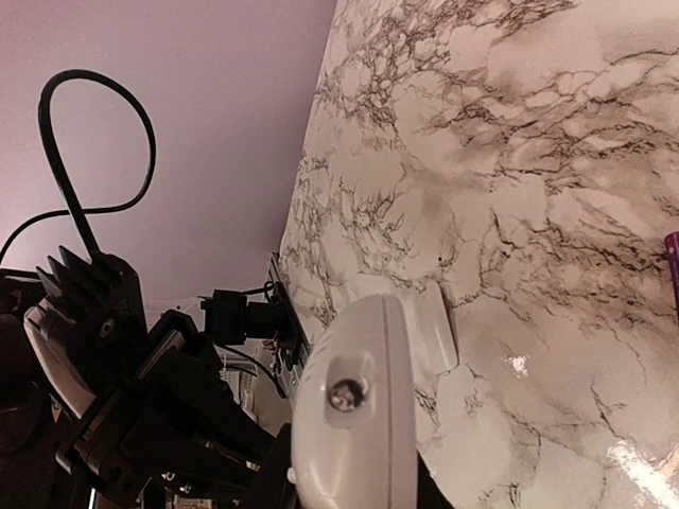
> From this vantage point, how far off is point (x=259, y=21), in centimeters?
Approximately 61.7 cm.
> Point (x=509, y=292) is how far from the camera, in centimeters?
That's 18.1 cm.
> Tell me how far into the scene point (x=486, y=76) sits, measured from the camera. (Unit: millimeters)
210 mm.
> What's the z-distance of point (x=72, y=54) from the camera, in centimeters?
It's 52.6 cm away.
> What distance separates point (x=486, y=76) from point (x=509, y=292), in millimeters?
About 142 mm.
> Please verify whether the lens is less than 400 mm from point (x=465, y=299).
yep
